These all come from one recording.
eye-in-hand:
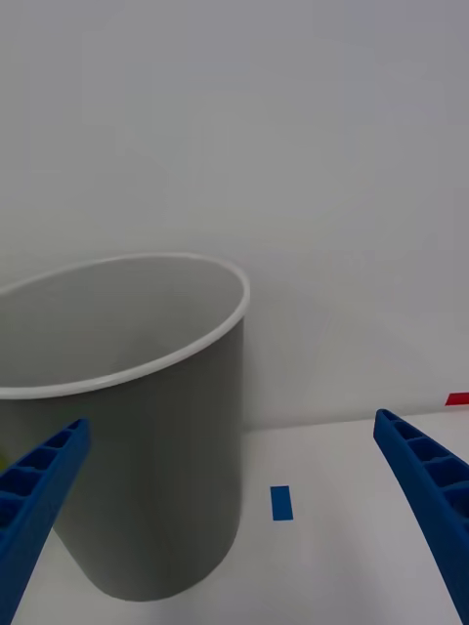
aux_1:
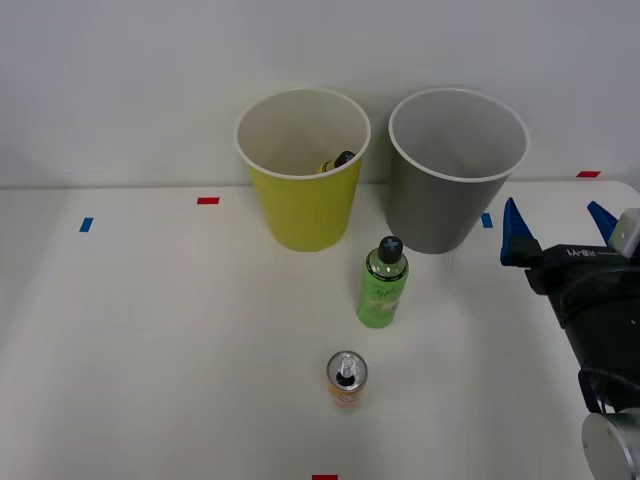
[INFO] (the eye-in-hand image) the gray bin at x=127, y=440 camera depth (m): 0.209
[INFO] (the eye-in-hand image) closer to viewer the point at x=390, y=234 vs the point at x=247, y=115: point at x=247, y=115
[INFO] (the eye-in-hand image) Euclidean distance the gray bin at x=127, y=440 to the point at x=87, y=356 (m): 0.183
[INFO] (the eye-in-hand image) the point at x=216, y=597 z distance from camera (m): 0.300
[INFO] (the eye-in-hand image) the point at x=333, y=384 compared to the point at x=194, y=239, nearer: point at x=194, y=239
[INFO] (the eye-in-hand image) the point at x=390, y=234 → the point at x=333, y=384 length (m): 0.181
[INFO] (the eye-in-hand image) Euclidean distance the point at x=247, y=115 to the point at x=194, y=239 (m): 0.115
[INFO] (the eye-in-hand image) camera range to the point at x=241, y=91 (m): 0.305
